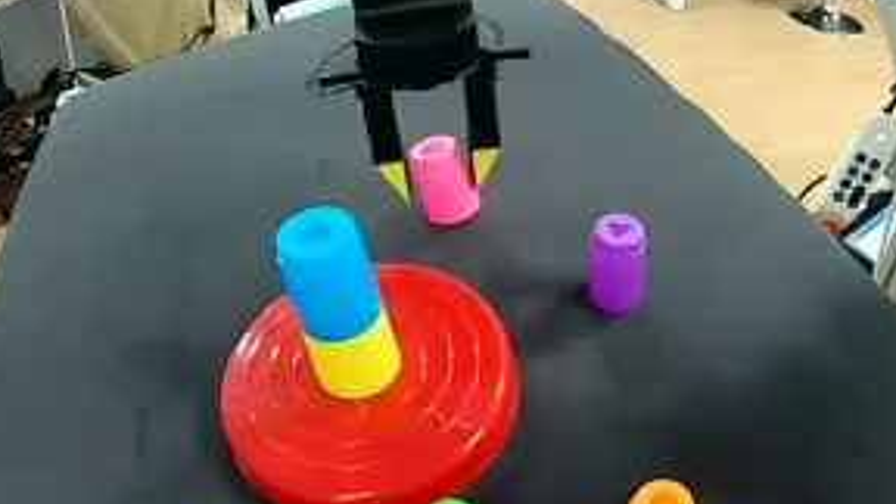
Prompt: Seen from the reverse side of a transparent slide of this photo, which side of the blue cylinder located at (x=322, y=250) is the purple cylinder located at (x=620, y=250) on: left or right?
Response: Left.

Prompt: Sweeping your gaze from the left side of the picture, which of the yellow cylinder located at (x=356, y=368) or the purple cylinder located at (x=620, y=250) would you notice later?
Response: The purple cylinder.

